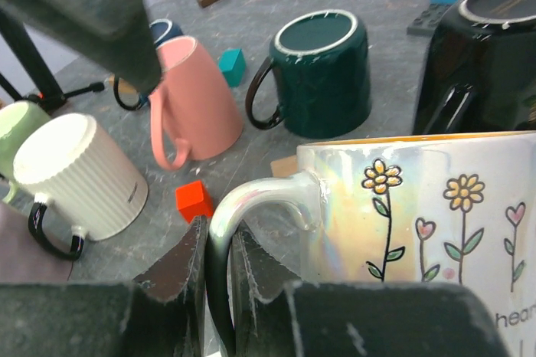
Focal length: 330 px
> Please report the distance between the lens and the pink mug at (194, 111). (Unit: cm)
31.4 cm
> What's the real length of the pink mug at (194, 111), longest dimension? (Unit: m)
0.119 m
